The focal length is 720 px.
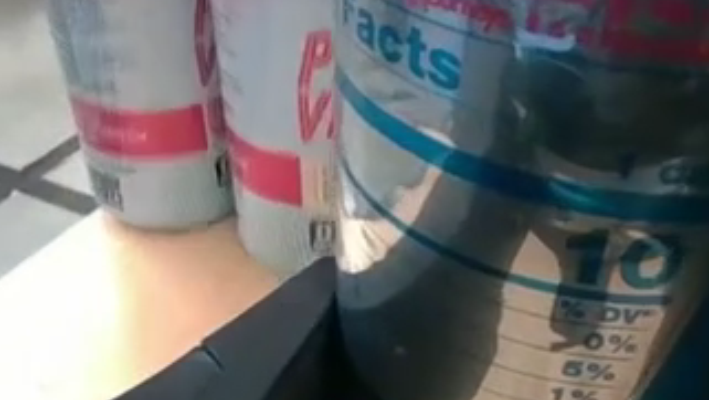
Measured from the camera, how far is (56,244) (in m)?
0.234

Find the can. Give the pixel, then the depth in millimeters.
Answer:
(599, 182), 60 millimeters

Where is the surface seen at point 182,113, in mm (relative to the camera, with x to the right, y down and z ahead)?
(-49, -25, 210)

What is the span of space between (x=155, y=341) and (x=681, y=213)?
167 millimetres

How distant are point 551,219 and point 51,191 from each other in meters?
2.033

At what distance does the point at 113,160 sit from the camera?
0.729 feet

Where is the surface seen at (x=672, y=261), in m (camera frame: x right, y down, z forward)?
(0.029, 0.006, 0.063)

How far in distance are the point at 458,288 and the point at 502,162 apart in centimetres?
1.5

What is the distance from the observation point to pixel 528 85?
5.9 centimetres

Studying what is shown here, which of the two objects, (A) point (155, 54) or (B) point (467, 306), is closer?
(B) point (467, 306)

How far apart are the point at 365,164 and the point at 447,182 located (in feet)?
0.037

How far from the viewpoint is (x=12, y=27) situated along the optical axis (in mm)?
2766

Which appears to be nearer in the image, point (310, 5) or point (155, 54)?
point (310, 5)

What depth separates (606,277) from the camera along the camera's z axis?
6.5 centimetres

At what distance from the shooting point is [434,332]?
0.250 ft

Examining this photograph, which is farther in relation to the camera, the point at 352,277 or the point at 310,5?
the point at 310,5

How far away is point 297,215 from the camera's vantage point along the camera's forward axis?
20.7cm

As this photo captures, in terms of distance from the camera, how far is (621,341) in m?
0.068
